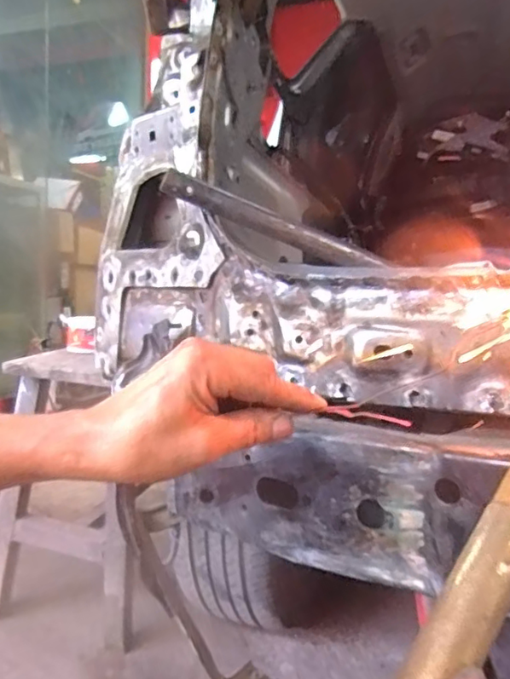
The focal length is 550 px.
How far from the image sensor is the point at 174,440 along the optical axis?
1.043 ft

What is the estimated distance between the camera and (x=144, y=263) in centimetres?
63.6

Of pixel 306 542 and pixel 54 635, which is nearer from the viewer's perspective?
pixel 306 542

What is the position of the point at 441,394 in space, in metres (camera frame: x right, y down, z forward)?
(0.141, 0.041, 0.419)

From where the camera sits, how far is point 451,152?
1.780 m

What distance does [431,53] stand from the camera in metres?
1.865

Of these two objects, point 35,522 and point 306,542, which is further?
point 35,522

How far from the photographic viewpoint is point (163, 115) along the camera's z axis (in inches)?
27.17

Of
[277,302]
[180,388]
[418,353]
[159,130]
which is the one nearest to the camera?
[180,388]

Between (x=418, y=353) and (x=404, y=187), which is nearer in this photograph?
(x=418, y=353)

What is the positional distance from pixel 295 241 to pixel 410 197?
1492 mm

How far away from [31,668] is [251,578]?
0.480 meters

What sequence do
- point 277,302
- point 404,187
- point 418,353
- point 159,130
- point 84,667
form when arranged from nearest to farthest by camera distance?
1. point 418,353
2. point 277,302
3. point 159,130
4. point 84,667
5. point 404,187

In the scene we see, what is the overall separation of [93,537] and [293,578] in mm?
437

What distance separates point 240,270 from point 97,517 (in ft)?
3.298

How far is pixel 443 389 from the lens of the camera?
41.9 cm

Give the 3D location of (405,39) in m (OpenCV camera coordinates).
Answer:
(0.500, -0.996, 1.792)

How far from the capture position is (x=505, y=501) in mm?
270

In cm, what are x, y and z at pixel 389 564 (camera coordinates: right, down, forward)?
(10.3, 17.1, 42.9)

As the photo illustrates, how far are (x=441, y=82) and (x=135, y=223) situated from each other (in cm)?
167.5

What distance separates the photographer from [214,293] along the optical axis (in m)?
0.546

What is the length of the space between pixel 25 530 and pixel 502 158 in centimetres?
161.7

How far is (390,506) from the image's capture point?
422 millimetres
